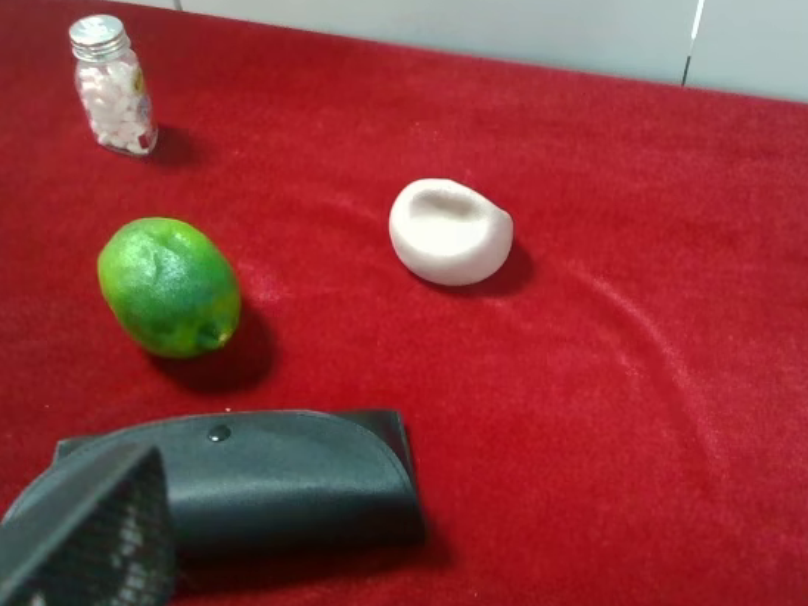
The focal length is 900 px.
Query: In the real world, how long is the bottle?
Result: 8.8 cm.
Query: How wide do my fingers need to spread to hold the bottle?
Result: 4.1 cm.
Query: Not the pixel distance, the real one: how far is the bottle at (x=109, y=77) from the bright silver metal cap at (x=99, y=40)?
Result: 2.4 cm.
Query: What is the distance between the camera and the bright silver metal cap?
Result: 53.5 cm.
